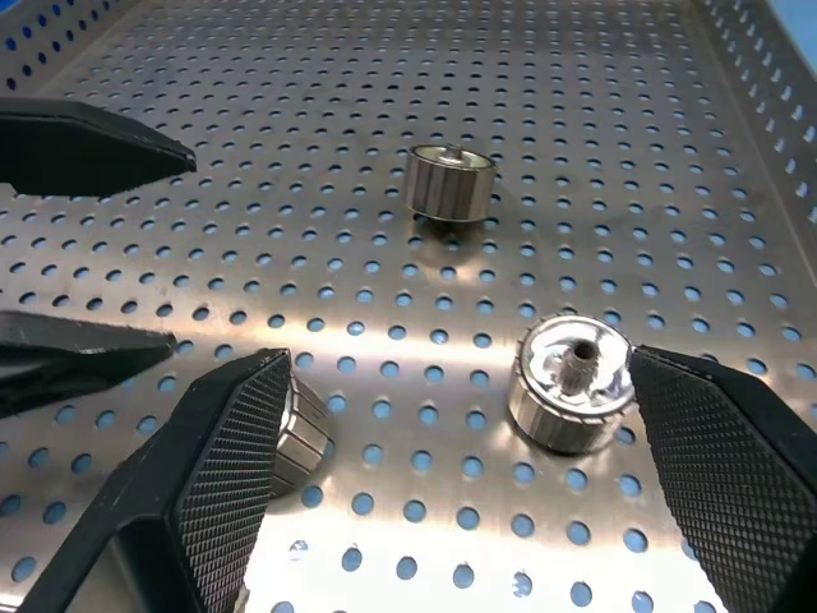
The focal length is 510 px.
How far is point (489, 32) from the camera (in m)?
0.362
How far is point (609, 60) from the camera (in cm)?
33.2
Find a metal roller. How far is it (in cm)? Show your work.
Pixel: (571, 395)
Edge pixels: (571, 316), (571, 452)
Apparent size = 452 − 316 = 136 px
Actual size ≈ 4.6 cm
Distance from the camera = focal length × actual size / apparent size = 510 × 4.6 / 136 = 17.2 cm
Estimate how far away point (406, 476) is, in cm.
17.0
